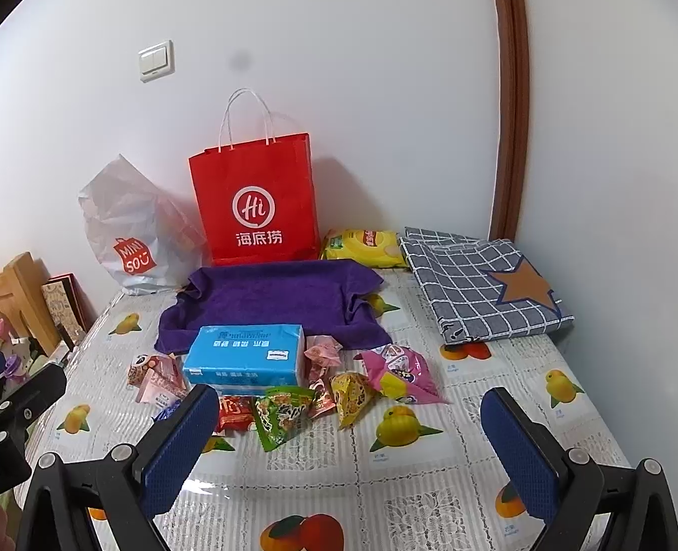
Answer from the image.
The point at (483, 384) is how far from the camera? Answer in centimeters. approximately 36.8 cm
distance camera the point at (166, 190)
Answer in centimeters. approximately 64.2 cm
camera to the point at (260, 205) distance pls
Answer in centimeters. approximately 55.8 cm
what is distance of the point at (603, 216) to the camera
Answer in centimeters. approximately 36.7 cm
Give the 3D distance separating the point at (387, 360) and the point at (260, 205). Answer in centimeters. approximately 37.5 cm
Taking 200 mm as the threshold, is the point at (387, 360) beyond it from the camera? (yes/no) yes
